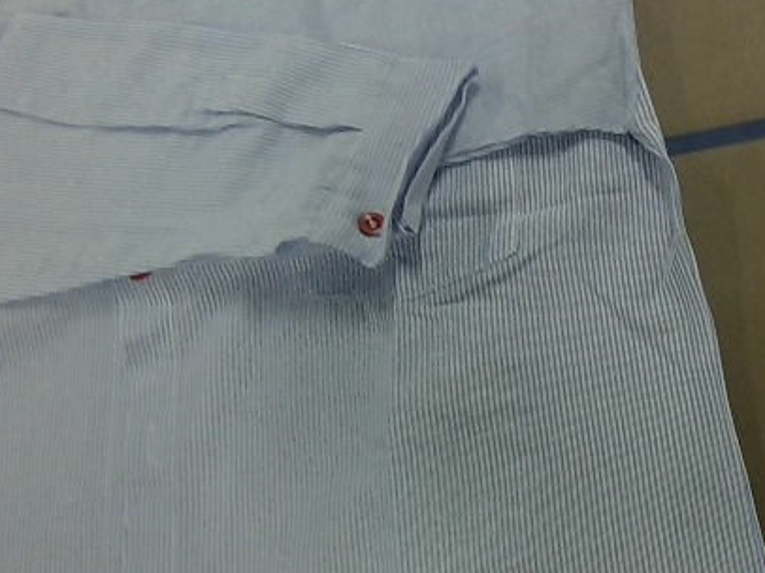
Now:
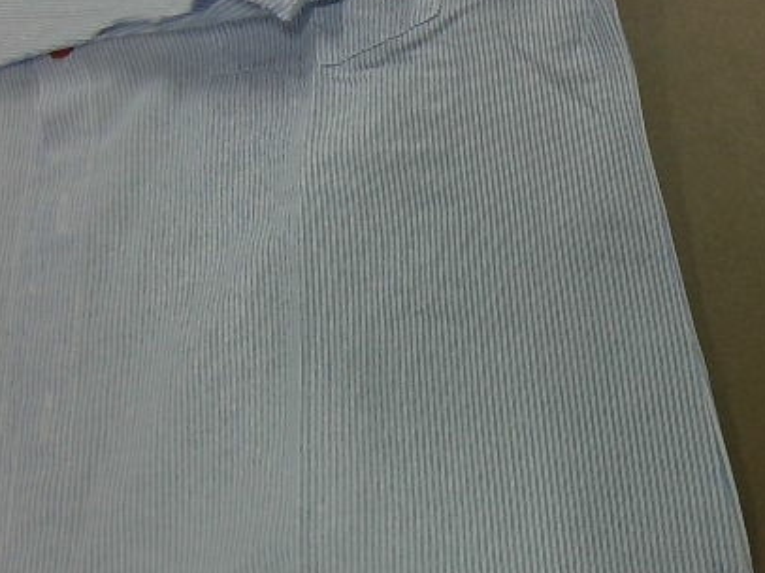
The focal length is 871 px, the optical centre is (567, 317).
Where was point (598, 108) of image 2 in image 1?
[678, 361]
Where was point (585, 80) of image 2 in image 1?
[664, 330]
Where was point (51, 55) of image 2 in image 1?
[130, 278]
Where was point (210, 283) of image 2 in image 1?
[304, 527]
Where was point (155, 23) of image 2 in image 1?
[236, 257]
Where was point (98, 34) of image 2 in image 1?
[178, 263]
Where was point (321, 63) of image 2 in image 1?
[401, 295]
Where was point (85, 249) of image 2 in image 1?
[178, 484]
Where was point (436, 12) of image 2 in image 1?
[514, 248]
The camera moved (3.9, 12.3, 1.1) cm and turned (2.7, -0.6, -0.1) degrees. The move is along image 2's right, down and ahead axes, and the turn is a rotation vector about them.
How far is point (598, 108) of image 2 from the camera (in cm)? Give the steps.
Same point in image 1: (678, 361)
Lens distortion: small
Without the rotation = (678, 361) rotated by (-2.7, 0.6, 0.1) degrees = (688, 403)
Shift in y = 403 - 108 = 295 px
Pixels from centre = 403 - 317 = 86 px
Depth = (focal length * move down - pixels from centre * move ahead) / shift = (871 * 12.3 - 86 * 1.1) / 295 = (10713.3 - 94.6) / 295 = 10618.7 / 295 = 36.0 cm
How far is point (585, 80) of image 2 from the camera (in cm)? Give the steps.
Same point in image 1: (664, 330)
Lens distortion: small
Without the rotation = (664, 330) rotated by (-2.7, 0.6, 0.1) degrees = (673, 371)
Shift in y = 371 - 80 = 291 px
Pixels from centre = 371 - 317 = 54 px
Depth = (focal length * move down - pixels from centre * move ahead) / shift = (871 * 12.3 - 54 * 1.1) / 291 = (10713.3 - 59.4) / 291 = 10653.9 / 291 = 36.6 cm
